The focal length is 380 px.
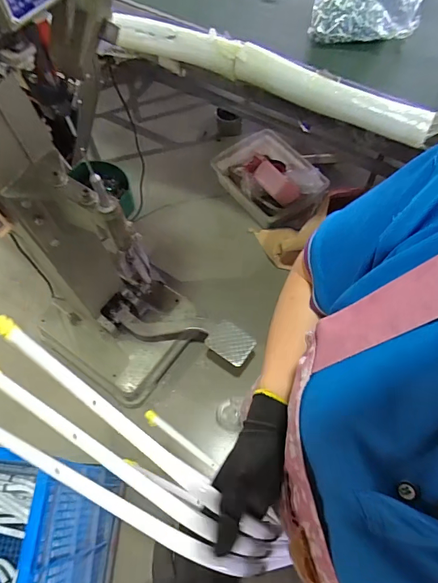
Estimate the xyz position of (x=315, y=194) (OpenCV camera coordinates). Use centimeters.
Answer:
(45.8, -45.8, 185.7)

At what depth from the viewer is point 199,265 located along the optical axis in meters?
1.82

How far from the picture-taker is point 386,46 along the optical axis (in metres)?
1.07

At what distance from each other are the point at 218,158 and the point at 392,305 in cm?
204.2

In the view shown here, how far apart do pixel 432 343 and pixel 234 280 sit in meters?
1.59

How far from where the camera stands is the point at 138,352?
1497mm

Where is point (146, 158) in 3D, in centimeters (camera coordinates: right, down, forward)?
(-44.7, -81.5, 242.1)

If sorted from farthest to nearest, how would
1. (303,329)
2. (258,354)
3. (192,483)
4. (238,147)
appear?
(238,147)
(258,354)
(303,329)
(192,483)

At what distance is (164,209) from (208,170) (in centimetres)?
44.5

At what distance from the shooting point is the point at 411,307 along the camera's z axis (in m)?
0.23

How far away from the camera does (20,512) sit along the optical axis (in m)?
1.04

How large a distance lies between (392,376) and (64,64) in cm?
52.9

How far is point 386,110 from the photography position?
35.69 inches

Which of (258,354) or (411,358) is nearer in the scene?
(411,358)

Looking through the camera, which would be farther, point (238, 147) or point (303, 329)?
point (238, 147)

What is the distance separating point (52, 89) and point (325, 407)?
0.48 m

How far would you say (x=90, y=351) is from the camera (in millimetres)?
1504

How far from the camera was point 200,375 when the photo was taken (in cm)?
156.8

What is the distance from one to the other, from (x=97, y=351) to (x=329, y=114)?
3.724 ft

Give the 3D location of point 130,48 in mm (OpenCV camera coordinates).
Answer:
(-259, -708, 1171)

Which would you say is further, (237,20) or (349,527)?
(237,20)

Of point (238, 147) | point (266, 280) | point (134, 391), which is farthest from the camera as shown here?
point (238, 147)

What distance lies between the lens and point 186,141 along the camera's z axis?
247.0cm
